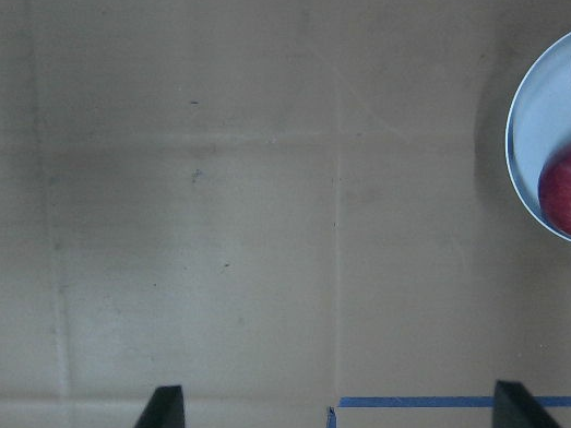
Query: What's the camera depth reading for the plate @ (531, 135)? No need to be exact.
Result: Approx. 413 mm.
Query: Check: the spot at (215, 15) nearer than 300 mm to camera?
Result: No.
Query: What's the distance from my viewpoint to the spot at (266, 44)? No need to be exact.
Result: Approx. 418 mm.
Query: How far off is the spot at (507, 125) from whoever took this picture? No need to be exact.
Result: Approx. 402 mm.
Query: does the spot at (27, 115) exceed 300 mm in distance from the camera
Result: Yes.
